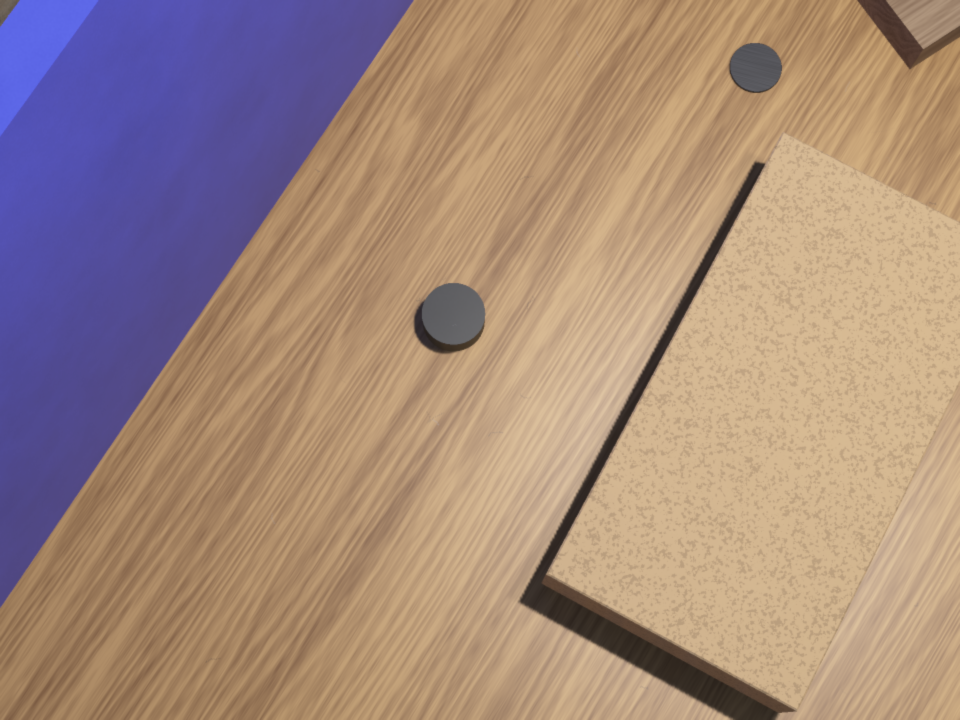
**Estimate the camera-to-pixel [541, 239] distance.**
That's 84.2 cm.

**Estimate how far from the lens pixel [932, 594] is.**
Maybe 80.8 cm.

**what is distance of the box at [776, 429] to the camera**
Its depth is about 77.7 cm.

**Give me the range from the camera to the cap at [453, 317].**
Close to 81.8 cm.

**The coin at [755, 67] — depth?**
I'd estimate 86.0 cm.

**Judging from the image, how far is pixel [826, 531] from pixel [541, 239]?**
19.5 cm

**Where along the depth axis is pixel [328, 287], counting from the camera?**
83.6 cm.

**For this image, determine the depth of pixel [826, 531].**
Somewhere near 76.7 cm.

